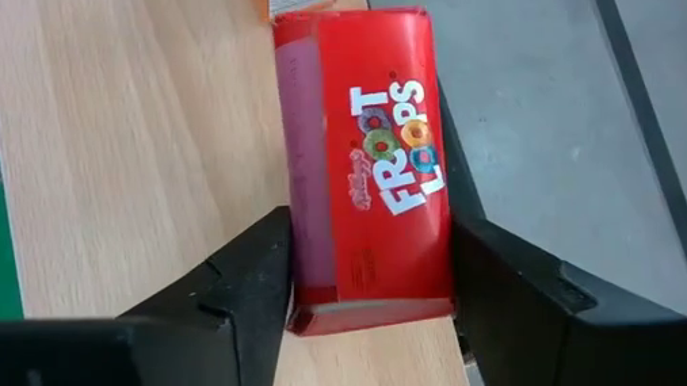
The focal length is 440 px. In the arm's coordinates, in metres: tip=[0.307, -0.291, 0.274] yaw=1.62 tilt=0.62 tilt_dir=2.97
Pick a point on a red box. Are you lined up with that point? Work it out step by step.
Red box: pixel (367, 164)
Spot straight below the gripper: (381, 232)
Gap right in the image ≈ -0.006 m
Gap up in the image ≈ 0.013 m
Image right, in the arm's axes = (cos(yaw), sin(yaw)) = (cos(1.62), sin(1.62)) = (-0.049, 0.999)
Image up, in the arm's axes = (-sin(yaw), cos(yaw)) = (-0.999, -0.049)
Move = gap right × image right + gap up × image up = -0.006 × (-0.049, 0.999) + 0.013 × (-0.999, -0.049) = (-0.013, -0.007) m
Target = tip + move = (0.307, -0.291) + (-0.013, -0.007) = (0.294, -0.298) m
Length of the move = √((-0.013)² + (-0.007)²) = 0.015 m
Lined up (within 0.02 m)? 0.015 < 0.02, so yes
